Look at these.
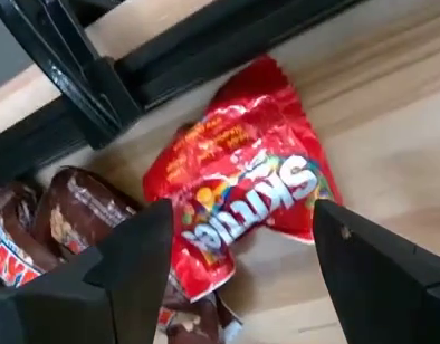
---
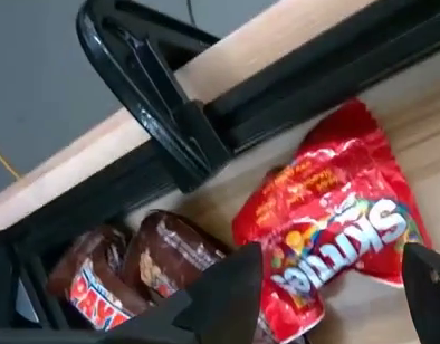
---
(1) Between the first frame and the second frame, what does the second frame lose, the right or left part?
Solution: right
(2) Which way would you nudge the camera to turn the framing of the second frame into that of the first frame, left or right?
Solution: right
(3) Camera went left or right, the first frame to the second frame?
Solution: left
